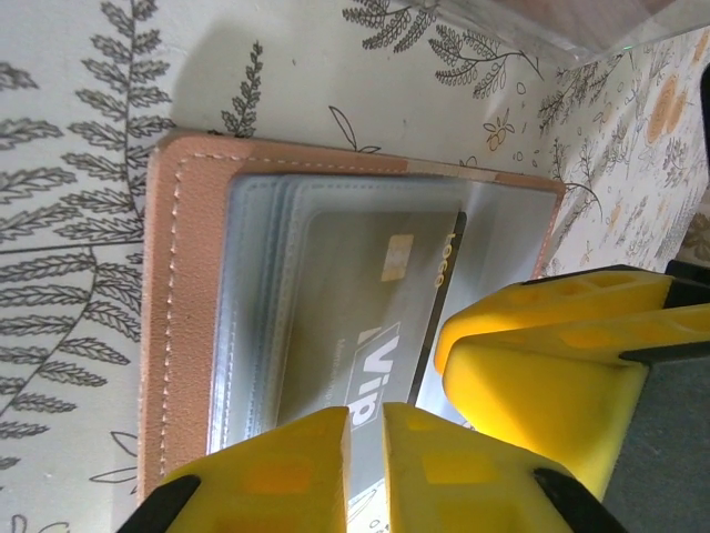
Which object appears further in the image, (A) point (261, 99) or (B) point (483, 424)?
(B) point (483, 424)

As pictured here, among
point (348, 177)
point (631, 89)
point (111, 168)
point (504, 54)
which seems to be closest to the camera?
point (111, 168)

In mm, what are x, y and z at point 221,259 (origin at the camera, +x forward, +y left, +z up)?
(74, 24, 1)

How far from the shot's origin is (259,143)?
0.073 meters

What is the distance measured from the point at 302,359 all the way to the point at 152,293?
36 millimetres

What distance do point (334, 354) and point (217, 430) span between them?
3.0 cm

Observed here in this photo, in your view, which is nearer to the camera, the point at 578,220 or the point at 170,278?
the point at 170,278

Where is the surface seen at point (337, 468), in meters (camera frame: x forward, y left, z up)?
(0.067, 0.003, -0.031)

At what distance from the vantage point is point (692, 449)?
0.078 metres

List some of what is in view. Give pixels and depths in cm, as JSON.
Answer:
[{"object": "dark credit card", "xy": [366, 300], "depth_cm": 10.3}]

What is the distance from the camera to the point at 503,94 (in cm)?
12.8

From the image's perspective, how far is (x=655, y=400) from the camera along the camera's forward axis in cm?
7.6

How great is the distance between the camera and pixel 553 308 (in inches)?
4.51

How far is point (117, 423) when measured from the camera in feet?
0.253

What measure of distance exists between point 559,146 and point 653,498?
0.428ft

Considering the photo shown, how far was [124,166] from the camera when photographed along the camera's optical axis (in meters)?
0.063

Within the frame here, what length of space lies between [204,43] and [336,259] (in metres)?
0.045

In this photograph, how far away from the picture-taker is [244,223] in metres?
0.073
